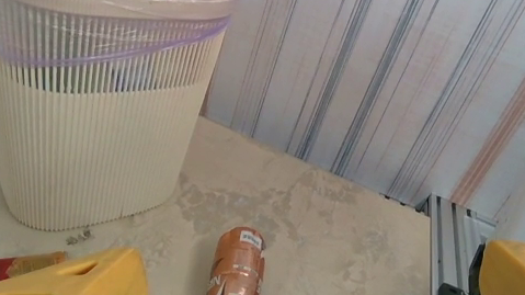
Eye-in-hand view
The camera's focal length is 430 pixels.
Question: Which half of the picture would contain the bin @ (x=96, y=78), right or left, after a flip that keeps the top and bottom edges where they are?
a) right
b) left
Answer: a) right

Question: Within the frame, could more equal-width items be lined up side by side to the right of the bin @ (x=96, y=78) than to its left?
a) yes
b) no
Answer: a) yes

